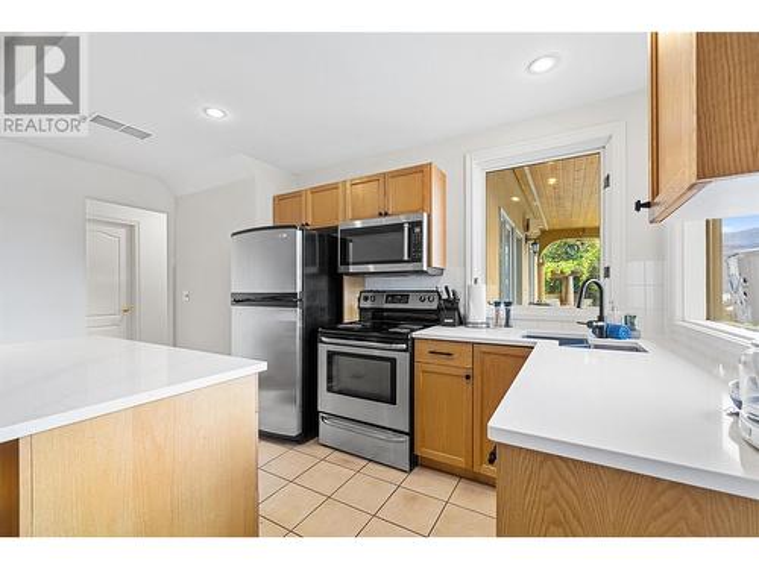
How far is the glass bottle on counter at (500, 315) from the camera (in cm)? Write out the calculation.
Endpoints: (499, 300), (499, 327)
Actual size ≈ 19.9 cm
Size in the image = 327 - 300 = 27 px
Focal length ≈ 340 px
Distance = focal length × actual size / size in the image = 340 × 19.9 / 27 = 250.6 cm
